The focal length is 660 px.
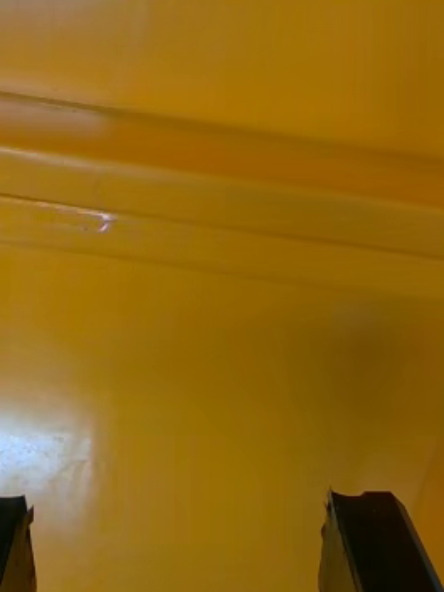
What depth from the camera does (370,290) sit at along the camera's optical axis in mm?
209

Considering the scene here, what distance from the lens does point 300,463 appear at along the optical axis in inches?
12.29

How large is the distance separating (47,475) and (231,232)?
16.8 cm

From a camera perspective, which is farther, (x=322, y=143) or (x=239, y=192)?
(x=322, y=143)

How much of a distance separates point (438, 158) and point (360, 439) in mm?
129

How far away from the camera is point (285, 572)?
0.338m

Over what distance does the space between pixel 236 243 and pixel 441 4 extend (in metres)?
0.125

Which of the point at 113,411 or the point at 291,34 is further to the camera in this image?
the point at 113,411

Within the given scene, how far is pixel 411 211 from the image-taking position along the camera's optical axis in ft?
0.654

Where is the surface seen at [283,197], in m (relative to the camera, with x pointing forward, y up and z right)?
(0.195, 0.029, 0.018)

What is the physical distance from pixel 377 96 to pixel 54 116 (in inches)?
4.79

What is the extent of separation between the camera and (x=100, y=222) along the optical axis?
194mm

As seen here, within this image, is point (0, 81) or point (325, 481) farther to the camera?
point (325, 481)

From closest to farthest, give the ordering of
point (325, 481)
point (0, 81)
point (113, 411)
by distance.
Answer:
point (0, 81), point (113, 411), point (325, 481)

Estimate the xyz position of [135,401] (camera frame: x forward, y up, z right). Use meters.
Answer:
(0.294, -0.045, -0.038)

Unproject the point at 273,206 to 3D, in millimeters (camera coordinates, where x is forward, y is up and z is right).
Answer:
(196, 27, 15)

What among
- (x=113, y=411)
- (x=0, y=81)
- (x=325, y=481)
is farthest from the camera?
(x=325, y=481)

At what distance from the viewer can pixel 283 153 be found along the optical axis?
237 millimetres

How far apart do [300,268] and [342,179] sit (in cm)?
3.5

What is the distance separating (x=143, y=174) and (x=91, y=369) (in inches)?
4.80

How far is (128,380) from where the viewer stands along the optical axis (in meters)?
0.290

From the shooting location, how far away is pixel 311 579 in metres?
0.341

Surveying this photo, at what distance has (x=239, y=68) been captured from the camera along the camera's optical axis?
0.240 meters
